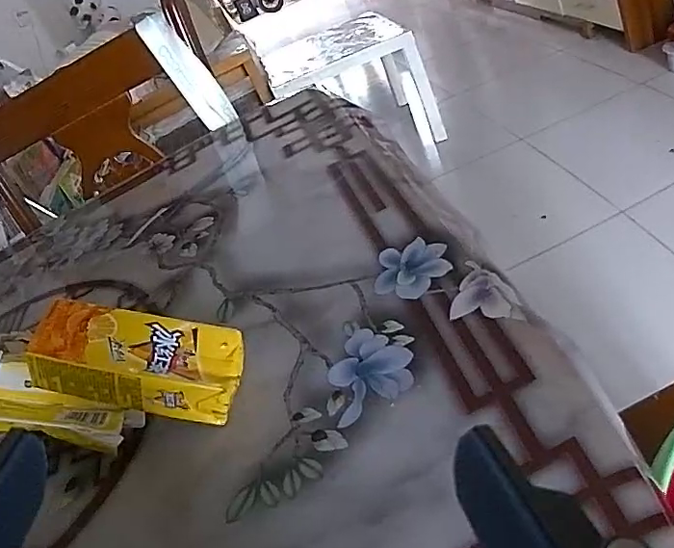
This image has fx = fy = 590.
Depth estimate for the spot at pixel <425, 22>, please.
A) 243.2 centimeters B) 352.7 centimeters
B) 352.7 centimeters

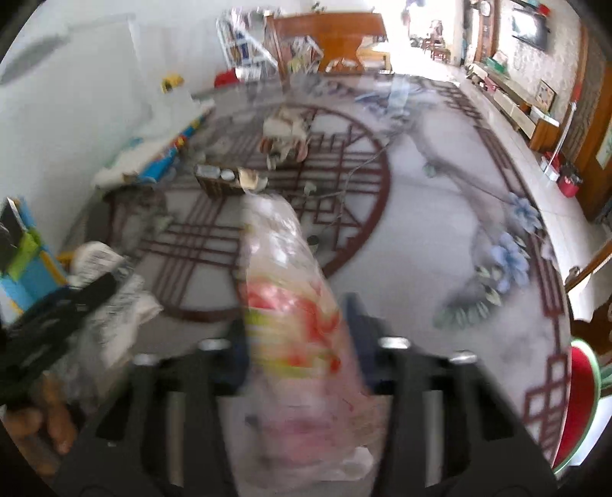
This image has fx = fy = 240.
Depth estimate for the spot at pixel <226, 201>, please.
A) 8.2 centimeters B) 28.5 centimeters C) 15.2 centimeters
B) 28.5 centimeters

